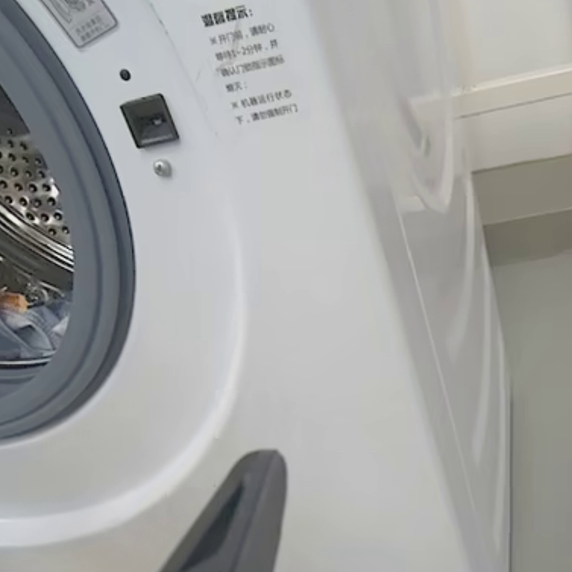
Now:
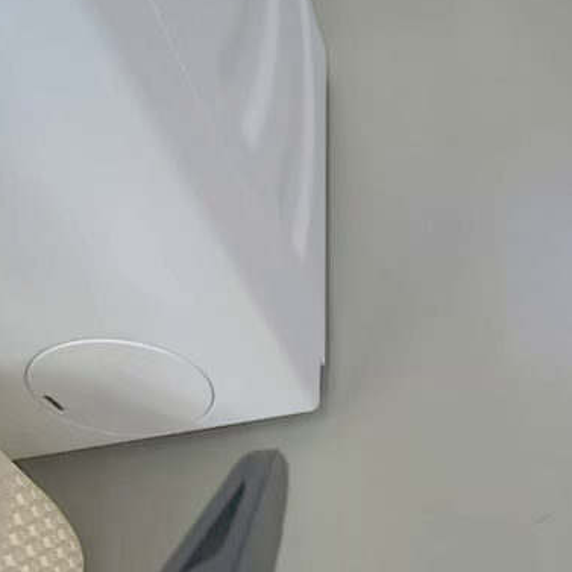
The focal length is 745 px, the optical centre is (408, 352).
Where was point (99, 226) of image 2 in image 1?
[373, 517]
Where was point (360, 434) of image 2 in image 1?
out of view
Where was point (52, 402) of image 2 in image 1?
out of view
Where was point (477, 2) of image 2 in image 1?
out of view
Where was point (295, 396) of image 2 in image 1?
out of view
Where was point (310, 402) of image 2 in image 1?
out of view
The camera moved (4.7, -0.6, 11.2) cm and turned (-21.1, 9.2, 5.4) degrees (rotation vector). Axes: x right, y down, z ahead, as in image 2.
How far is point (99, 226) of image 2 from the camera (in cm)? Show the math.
Same point in image 1: (373, 517)
Lens distortion: small
With the camera's turn undone = (373, 517) rotated by (21.1, -9.2, -5.4) degrees = (254, 248)
Shift in x = 254 − 99 = 155 px
Pixels from centre = 254 − 408 = -154 px
Depth = (focal length × move right − pixels from centre × move ahead) ÷ shift = (745 × 4.7 − (-154) × 11.2) ÷ 155 = (3501.5 − (-1724.8)) ÷ 155 = 5226.3 ÷ 155 = 33.7 cm
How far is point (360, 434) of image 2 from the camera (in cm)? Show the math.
Same point in image 1: out of view, so can't triangulate
Depth ≈ 48.0 cm
